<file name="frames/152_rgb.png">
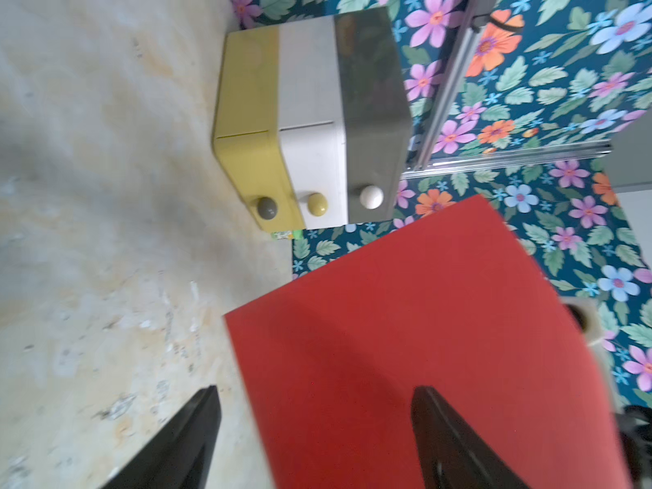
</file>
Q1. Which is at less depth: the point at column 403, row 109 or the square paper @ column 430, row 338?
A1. The square paper @ column 430, row 338

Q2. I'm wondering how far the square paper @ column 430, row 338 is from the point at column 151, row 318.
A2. Approx. 18.2 cm

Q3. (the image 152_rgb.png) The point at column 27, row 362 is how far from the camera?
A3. Approx. 11.4 cm

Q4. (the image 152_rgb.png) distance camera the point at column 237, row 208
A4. Approx. 35.6 cm

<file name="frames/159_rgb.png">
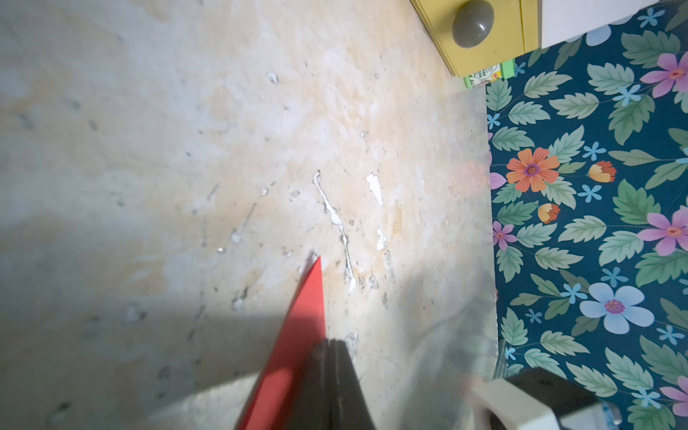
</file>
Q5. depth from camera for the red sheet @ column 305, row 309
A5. Approx. 9.3 cm

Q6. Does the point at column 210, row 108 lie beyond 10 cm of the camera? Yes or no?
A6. No

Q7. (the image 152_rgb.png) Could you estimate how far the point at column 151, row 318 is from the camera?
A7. Approx. 18.8 cm

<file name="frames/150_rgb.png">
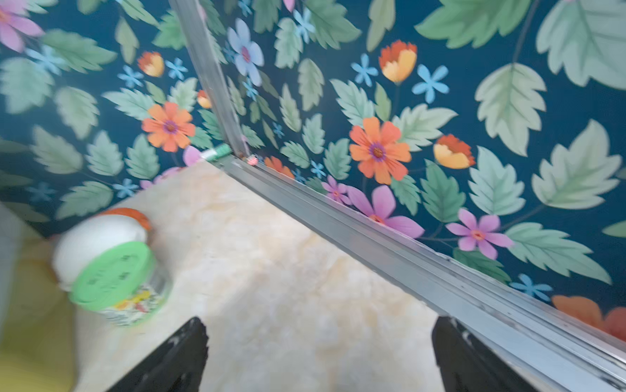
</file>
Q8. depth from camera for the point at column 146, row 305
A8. Approx. 24.9 cm

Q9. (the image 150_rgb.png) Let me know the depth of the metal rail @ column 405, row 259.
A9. Approx. 28.5 cm

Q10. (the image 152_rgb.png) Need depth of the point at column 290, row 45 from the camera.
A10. Approx. 35.0 cm

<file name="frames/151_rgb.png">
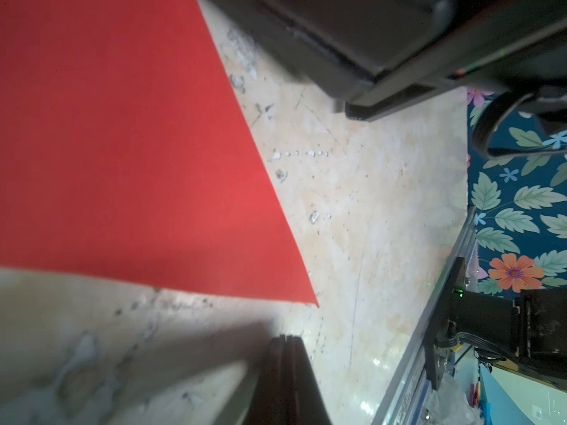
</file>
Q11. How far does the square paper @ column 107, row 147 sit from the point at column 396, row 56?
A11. Approx. 7.8 cm

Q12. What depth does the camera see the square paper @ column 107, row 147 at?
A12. Approx. 5.5 cm

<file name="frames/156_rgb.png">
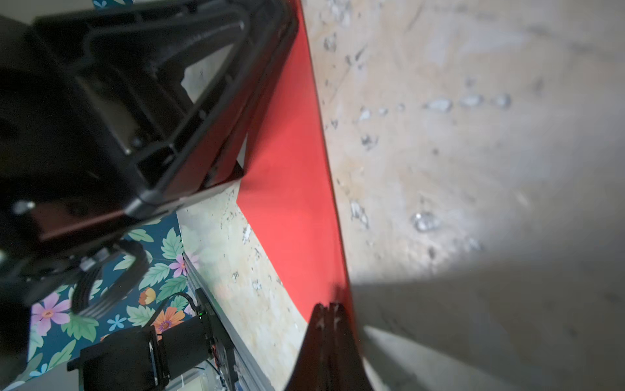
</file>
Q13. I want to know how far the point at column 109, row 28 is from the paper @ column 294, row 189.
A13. Approx. 8.2 cm

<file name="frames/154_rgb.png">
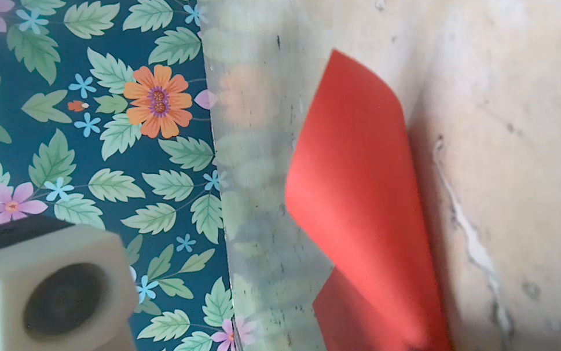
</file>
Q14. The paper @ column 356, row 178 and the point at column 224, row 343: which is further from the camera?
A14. The point at column 224, row 343

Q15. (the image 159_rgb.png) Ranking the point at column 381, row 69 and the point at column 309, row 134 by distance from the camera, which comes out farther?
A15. The point at column 381, row 69

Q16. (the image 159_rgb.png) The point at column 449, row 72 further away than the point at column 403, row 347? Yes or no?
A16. Yes

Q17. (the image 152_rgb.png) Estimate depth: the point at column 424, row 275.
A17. Approx. 12.9 cm

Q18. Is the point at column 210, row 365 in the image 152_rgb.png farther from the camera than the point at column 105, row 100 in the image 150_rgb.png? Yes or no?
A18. No

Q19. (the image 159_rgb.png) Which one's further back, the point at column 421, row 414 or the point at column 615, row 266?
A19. The point at column 615, row 266

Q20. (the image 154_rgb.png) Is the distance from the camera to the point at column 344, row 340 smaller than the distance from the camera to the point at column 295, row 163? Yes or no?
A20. No

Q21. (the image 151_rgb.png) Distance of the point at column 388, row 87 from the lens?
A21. Approx. 8.2 cm

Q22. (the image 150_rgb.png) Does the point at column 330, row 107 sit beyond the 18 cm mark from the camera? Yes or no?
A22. Yes

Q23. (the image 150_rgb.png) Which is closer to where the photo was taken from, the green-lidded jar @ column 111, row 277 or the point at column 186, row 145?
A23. The green-lidded jar @ column 111, row 277

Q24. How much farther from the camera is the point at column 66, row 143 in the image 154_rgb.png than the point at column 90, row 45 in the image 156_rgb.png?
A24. 60.2 cm

